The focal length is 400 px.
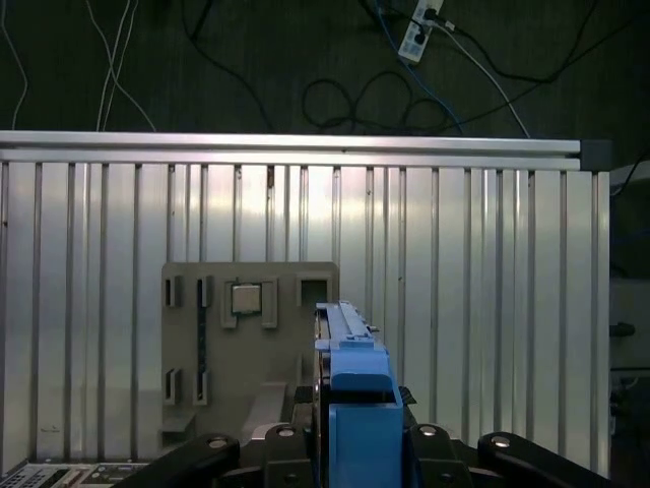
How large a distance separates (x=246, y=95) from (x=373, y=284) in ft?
3.443

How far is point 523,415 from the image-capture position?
1.589 ft

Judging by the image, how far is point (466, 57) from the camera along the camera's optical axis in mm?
1334

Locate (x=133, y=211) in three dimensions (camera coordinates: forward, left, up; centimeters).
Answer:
(48.2, 22.9, 4.6)

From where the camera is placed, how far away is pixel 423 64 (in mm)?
1330

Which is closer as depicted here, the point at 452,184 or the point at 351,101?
the point at 452,184

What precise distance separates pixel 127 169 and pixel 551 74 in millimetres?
1414

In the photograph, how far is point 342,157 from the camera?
48.7 centimetres

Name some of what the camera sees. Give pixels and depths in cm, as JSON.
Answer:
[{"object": "slatted aluminium table", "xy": [488, 304], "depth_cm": 48.7}, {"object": "grey fixture", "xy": [249, 346], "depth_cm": 47.3}, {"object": "small square chip", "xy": [245, 298], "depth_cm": 46.6}, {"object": "disk", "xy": [345, 336], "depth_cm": 15.2}]

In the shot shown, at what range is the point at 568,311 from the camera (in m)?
0.488

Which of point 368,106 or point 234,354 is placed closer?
point 234,354

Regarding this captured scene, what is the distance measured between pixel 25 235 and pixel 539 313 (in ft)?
2.063

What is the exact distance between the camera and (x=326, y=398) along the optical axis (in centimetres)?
12.2

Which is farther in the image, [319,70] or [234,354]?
[319,70]

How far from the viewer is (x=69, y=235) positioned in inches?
18.99

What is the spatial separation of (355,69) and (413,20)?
0.759 ft

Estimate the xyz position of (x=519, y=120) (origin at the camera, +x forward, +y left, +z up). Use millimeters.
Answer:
(1336, -656, 433)

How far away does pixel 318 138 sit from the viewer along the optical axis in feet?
1.595
